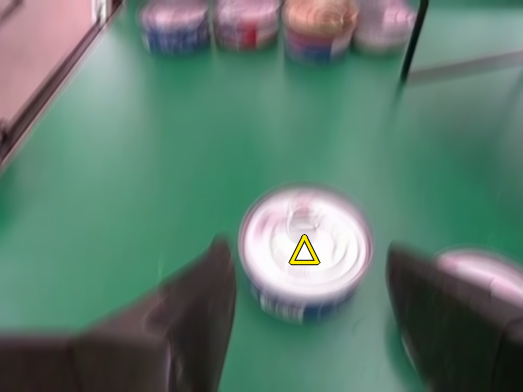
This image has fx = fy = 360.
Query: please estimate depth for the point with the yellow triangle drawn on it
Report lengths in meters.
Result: 0.227 metres.
